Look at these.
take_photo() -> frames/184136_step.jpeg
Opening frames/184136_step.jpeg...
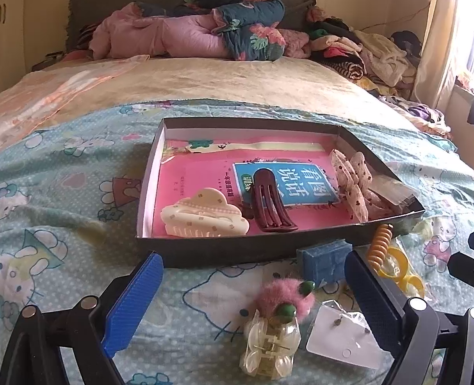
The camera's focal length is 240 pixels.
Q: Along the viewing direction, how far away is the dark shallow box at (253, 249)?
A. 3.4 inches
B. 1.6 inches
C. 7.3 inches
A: C
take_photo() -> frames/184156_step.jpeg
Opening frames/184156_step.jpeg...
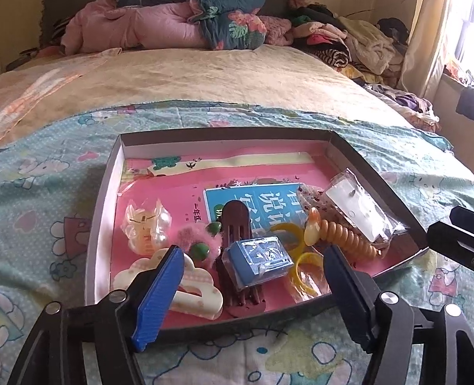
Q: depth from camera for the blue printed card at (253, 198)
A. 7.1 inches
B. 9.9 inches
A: B
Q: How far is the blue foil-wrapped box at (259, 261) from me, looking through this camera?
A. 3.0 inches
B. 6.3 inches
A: B
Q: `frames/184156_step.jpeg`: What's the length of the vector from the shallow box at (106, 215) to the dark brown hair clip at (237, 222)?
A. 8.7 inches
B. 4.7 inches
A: B
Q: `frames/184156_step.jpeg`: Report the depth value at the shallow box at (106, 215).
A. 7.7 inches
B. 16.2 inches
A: A
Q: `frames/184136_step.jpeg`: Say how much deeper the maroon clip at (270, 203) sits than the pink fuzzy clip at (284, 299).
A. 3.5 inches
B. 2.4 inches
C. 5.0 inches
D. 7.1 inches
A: A
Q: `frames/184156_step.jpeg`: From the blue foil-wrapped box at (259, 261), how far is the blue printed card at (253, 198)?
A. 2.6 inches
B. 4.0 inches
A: B
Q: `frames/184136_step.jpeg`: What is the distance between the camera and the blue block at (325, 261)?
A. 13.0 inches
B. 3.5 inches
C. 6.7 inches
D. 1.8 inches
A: C
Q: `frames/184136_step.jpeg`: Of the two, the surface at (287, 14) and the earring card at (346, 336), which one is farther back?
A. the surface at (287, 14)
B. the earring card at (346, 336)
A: A
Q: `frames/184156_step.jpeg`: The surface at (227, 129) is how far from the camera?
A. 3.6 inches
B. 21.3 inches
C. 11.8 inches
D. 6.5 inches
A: C
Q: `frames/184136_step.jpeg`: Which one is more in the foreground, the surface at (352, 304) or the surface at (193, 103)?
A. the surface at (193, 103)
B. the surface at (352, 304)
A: B
